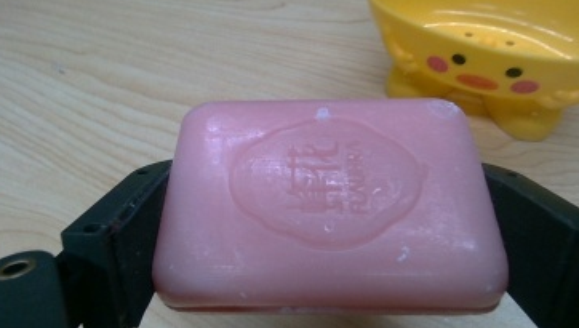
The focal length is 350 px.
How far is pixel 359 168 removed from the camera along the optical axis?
7.8 cm

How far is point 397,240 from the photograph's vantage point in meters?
0.070

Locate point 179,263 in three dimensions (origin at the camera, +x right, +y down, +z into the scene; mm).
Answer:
(-23, 21, 72)

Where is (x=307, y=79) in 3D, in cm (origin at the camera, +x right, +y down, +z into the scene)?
(1.1, -5.2, 21.4)

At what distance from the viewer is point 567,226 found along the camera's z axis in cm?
6.3

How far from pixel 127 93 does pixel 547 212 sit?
0.230m

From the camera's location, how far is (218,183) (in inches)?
3.10

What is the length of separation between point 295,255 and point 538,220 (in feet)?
0.162

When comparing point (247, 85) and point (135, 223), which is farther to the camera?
point (247, 85)

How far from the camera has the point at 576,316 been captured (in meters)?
0.064

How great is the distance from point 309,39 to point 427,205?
186mm

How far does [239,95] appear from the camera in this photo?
214mm

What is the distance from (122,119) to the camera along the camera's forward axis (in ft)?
0.704

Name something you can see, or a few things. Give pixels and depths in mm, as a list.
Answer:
- yellow soap dish (506,39): 192 mm

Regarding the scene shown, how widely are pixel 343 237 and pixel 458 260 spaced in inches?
0.91

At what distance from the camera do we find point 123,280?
0.215ft

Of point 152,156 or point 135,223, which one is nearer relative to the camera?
point 135,223

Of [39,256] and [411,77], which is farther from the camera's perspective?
[411,77]
